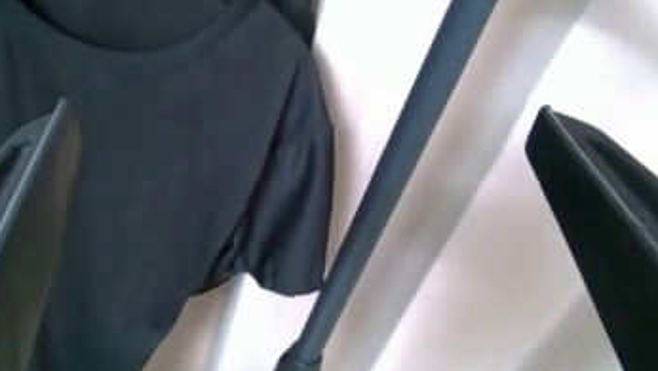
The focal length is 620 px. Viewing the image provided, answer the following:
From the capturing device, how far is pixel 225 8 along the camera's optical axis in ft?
1.45

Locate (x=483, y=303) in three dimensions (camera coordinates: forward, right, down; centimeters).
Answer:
(58.5, 14.0, 10.8)

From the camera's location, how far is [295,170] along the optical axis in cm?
50.6

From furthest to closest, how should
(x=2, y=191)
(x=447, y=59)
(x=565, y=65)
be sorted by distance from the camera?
(x=565, y=65), (x=447, y=59), (x=2, y=191)

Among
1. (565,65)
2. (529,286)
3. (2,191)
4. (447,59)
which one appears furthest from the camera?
(529,286)

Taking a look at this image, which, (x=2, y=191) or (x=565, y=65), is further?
(x=565, y=65)

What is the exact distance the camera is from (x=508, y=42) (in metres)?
0.44

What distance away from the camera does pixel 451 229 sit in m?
0.52

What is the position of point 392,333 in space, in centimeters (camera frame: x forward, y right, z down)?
(60.2, 5.9, 14.1)

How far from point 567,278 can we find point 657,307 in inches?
18.83

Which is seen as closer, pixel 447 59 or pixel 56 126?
pixel 56 126

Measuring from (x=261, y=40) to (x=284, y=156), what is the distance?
3.99 inches

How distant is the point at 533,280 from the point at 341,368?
0.24 m

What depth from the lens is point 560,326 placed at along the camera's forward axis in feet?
1.90

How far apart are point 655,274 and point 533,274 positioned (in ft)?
1.54

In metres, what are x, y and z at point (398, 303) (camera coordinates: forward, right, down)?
(0.590, 0.063, 0.110)

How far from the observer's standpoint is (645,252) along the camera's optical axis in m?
0.11

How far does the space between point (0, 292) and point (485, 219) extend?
17.79 inches

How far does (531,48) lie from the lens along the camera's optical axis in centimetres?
42.9

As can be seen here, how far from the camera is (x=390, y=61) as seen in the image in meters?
0.51

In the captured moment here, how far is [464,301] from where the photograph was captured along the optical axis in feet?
1.90

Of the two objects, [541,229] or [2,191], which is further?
[541,229]

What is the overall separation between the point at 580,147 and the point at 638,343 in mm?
41
